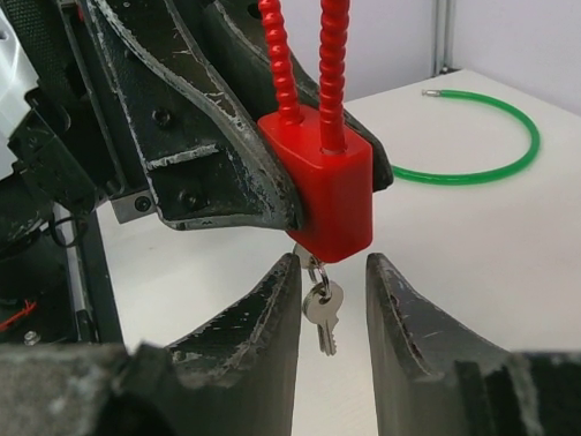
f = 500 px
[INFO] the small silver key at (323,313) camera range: 6.0 inches
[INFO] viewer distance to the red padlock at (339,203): 4.6 inches
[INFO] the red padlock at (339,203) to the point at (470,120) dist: 27.8 inches
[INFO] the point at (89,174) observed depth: 11.1 inches
